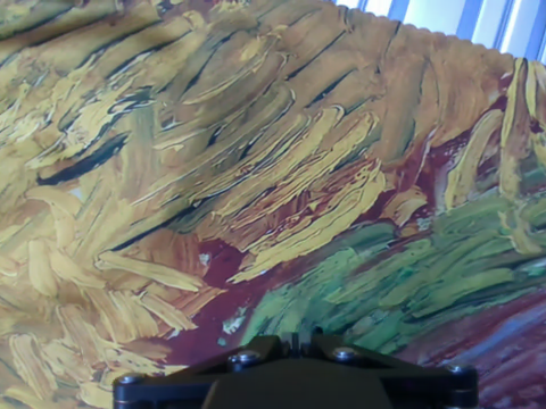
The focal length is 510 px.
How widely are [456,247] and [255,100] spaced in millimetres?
139

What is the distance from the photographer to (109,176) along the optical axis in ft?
0.988

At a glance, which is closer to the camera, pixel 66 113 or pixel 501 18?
pixel 501 18

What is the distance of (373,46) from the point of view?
288 millimetres

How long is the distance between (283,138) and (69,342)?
16.9cm

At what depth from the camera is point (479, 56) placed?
0.282 meters

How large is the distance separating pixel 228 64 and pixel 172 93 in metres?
0.036

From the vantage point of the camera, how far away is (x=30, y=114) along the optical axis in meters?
0.309

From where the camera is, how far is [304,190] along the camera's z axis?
0.290m

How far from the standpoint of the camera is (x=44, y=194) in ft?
1.006

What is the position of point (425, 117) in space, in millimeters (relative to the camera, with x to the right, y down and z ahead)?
(86, -49, 284)

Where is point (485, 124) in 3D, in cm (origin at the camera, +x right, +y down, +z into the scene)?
(11.8, -4.5, 27.9)

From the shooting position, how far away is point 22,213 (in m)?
0.308

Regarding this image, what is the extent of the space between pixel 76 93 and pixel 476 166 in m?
0.231

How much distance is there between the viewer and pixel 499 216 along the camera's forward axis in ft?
0.903

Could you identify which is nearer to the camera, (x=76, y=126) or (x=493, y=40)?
(x=493, y=40)

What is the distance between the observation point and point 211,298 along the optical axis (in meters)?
0.294

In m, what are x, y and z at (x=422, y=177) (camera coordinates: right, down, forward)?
(0.083, -0.015, 0.282)

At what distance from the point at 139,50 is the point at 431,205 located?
0.188m

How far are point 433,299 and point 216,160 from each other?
0.471ft
